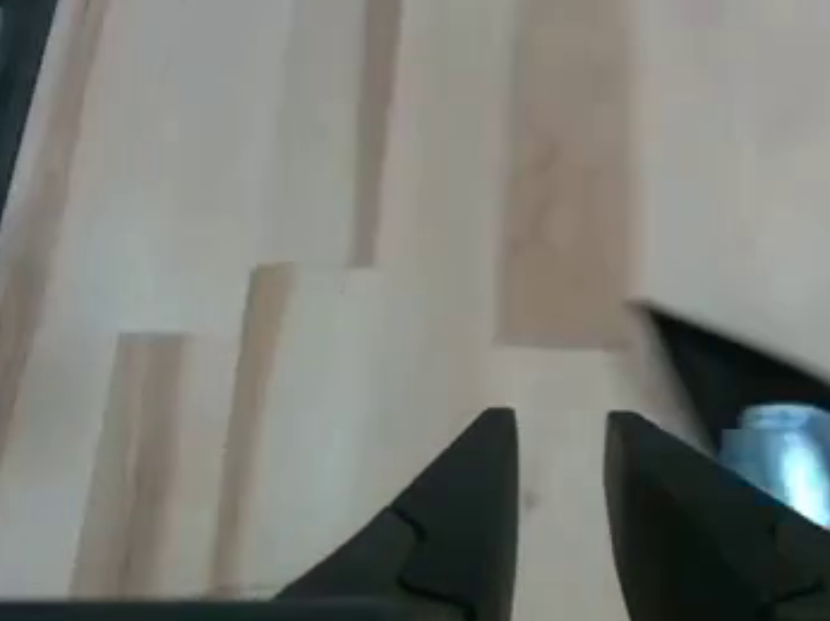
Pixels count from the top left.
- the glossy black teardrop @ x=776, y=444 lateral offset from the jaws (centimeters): right by 8.0
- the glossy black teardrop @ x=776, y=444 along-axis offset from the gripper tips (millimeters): 118
